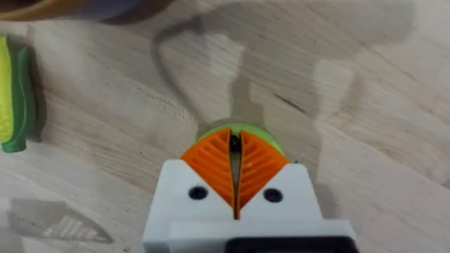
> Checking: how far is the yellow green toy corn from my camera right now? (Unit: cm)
19.9 cm
